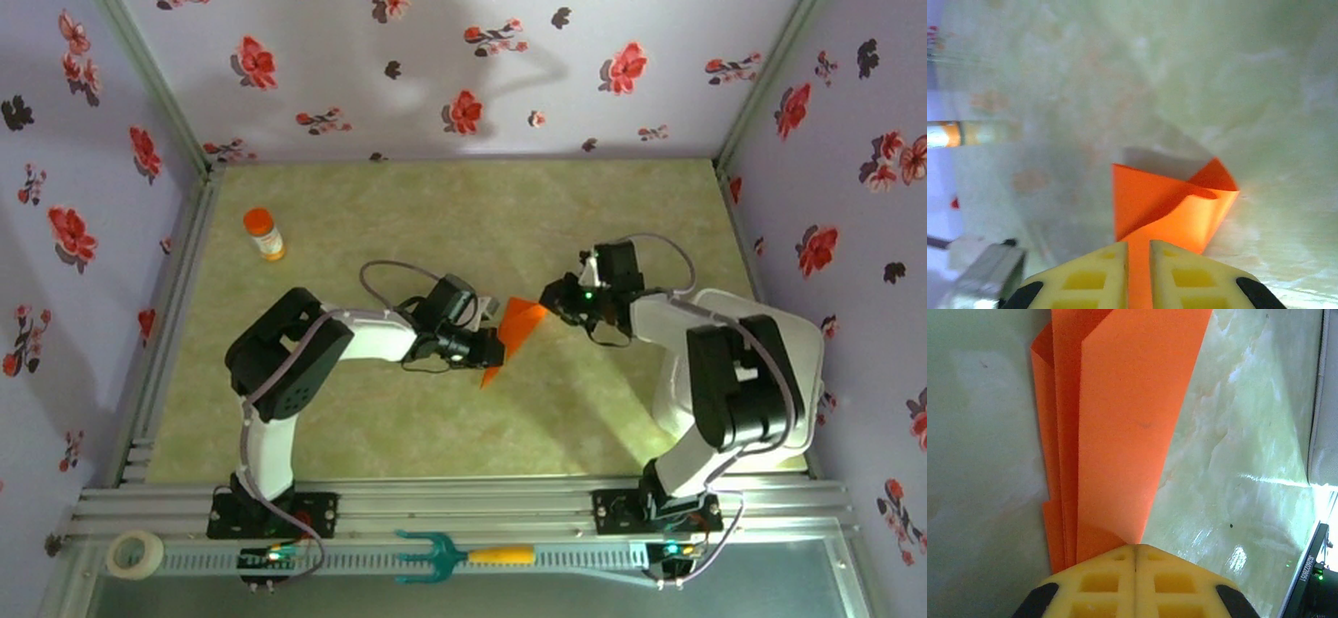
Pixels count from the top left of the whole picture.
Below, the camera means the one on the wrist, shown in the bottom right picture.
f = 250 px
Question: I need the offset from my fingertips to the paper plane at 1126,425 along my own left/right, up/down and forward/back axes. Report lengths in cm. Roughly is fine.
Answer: 0 left, 4 up and 1 forward

